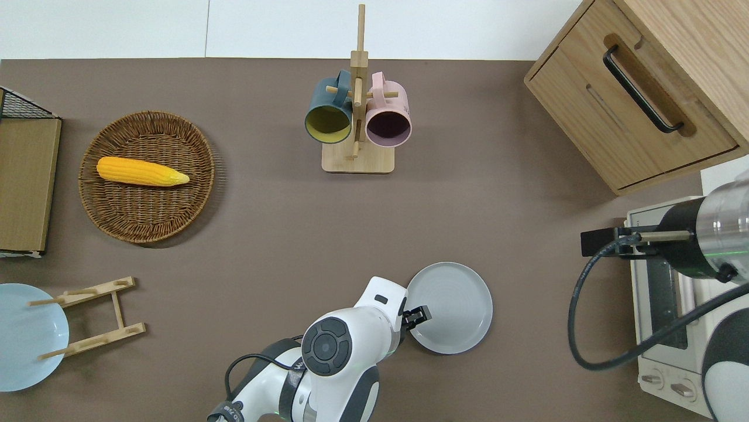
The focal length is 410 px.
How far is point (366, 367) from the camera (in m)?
0.548
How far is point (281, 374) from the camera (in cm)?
55.9
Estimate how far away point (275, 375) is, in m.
0.558
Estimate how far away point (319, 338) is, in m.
0.510
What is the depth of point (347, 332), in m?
0.509
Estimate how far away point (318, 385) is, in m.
0.509
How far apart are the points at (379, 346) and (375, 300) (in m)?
0.091
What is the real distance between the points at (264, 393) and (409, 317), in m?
0.280
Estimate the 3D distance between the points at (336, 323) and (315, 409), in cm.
11.8
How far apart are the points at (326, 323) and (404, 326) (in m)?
0.216
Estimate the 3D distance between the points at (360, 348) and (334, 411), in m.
0.089
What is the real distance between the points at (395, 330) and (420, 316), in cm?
10.3
